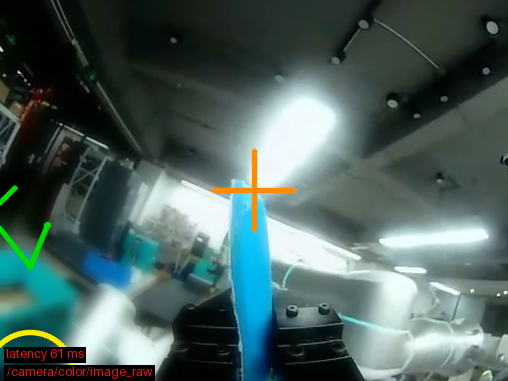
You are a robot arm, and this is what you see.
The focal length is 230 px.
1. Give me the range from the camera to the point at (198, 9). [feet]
It's 6.5 ft away.
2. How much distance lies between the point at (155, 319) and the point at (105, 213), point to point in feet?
I'd say 3.2 ft.
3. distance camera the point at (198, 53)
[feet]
Around 8.8 ft.
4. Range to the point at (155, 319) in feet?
3.5 ft from the camera.
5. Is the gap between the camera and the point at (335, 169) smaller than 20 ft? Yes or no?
Yes
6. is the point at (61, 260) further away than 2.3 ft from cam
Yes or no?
Yes
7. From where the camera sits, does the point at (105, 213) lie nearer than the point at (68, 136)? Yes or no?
Yes
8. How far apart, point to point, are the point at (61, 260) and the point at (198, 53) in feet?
Roughly 9.3 ft in a straight line.
